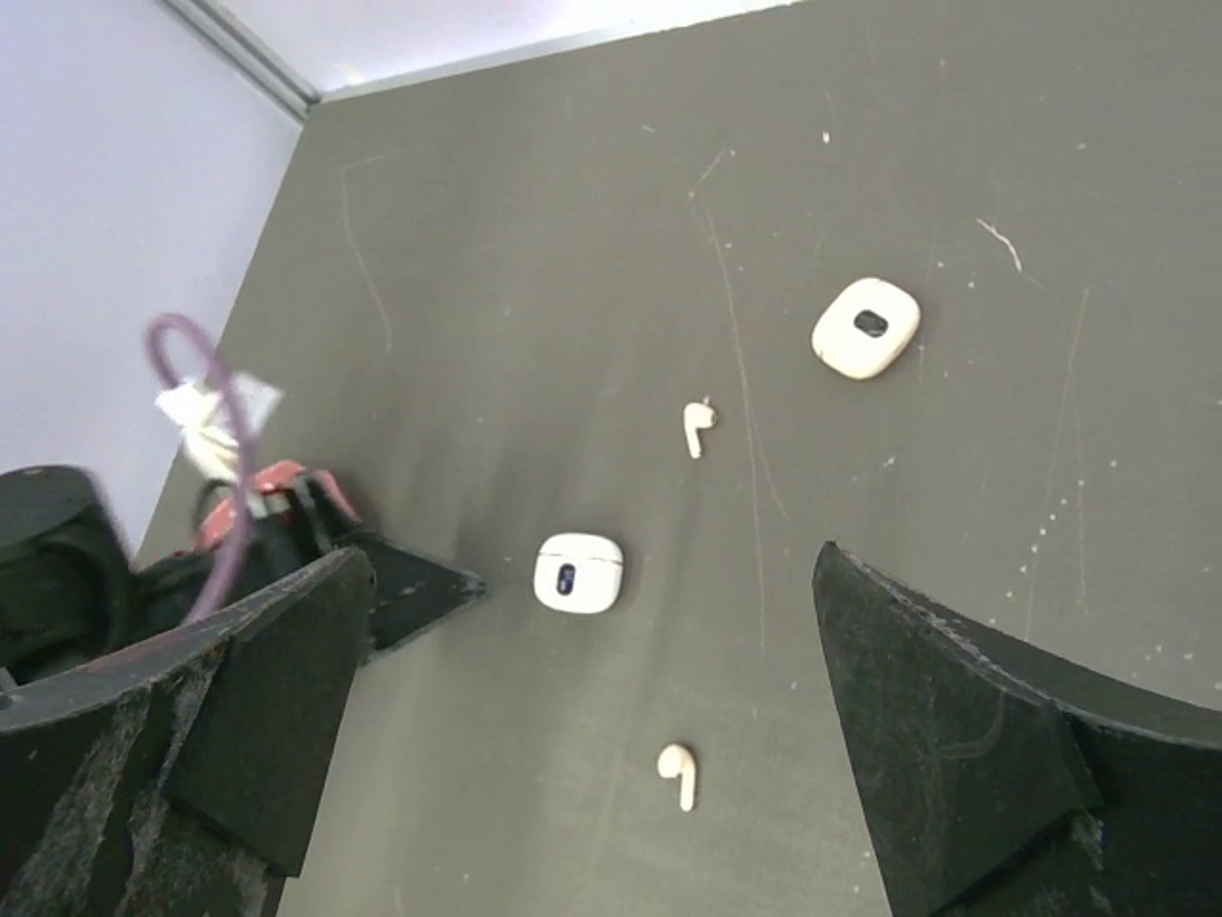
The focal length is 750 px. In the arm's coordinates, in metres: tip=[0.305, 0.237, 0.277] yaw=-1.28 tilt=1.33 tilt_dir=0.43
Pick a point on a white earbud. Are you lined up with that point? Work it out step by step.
White earbud: at (697, 415)
Going straight down, the gripper lands at: (846, 703)
Gap right in the picture ~ -0.063 m
Gap up in the picture ~ 0.163 m
Picture right, in the arm's axes = (cos(yaw), sin(yaw)) = (cos(-1.28), sin(-1.28)) = (0.287, -0.958)
Picture up, in the arm's axes = (-sin(yaw), cos(yaw)) = (0.958, 0.287)
Move = gap right * picture right + gap up * picture up = -0.063 * (0.287, -0.958) + 0.163 * (0.958, 0.287) = (0.138, 0.107) m
New position = tip + move = (0.305, 0.237) + (0.138, 0.107) = (0.443, 0.344) m
Distance to move = sqrt(0.138**2 + 0.107**2) = 0.175 m
Lined up (within 0.02 m)? 0.175 >= 0.02, so no
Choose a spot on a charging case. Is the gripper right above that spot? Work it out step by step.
Charging case: at (579, 572)
Going straight down, the gripper lands at: (846, 703)
Gap right in the picture ~ -0.135 m
Gap up in the picture ~ 0.076 m
Picture right, in the arm's axes = (cos(yaw), sin(yaw)) = (cos(-1.28), sin(-1.28)) = (0.287, -0.958)
Picture up, in the arm's axes = (-sin(yaw), cos(yaw)) = (0.958, 0.287)
Move = gap right * picture right + gap up * picture up = -0.135 * (0.287, -0.958) + 0.076 * (0.958, 0.287) = (0.034, 0.151) m
New position = tip + move = (0.305, 0.237) + (0.034, 0.151) = (0.339, 0.388) m
Distance to move = sqrt(0.034**2 + 0.151**2) = 0.155 m
Lined up (within 0.02 m)? 0.155 >= 0.02, so no
